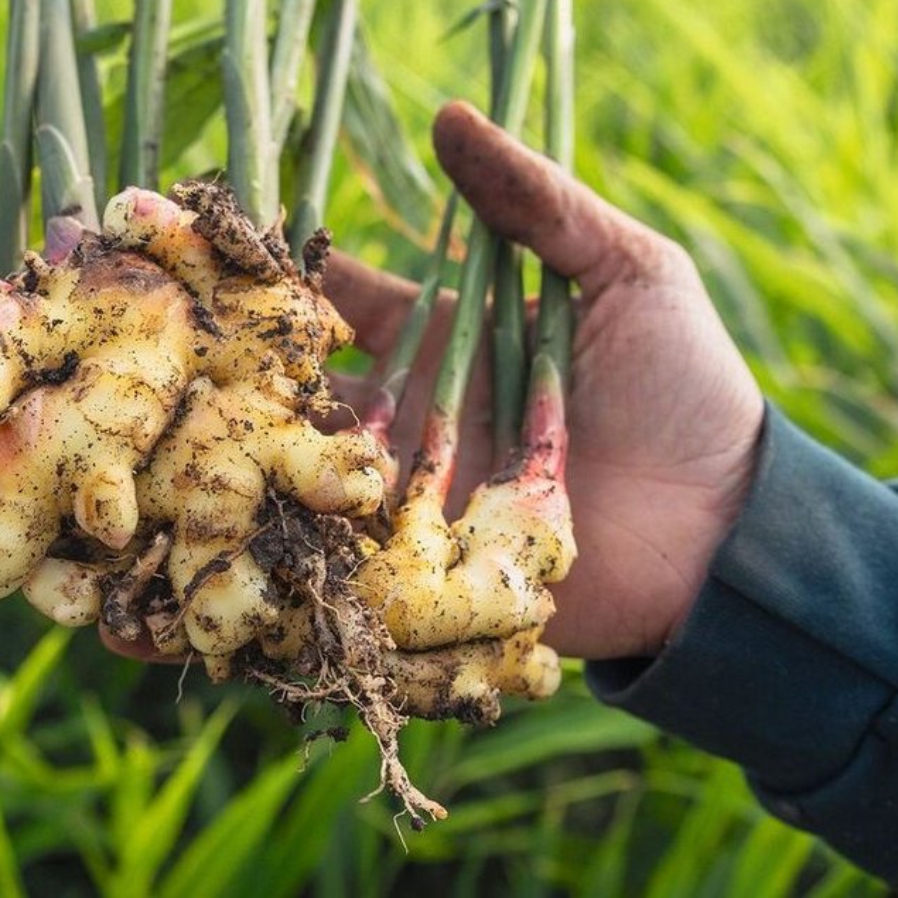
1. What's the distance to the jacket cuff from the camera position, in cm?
Approximately 49.5 centimetres
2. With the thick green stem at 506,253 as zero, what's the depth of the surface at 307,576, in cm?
Approximately -12.0 centimetres
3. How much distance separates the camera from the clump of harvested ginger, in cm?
Approximately 42.8 centimetres
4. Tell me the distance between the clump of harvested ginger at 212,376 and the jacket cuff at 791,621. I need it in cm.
Approximately 18.0 centimetres
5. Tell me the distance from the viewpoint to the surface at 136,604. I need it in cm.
Approximately 42.6 centimetres
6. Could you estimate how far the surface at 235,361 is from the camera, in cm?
Approximately 42.7 centimetres
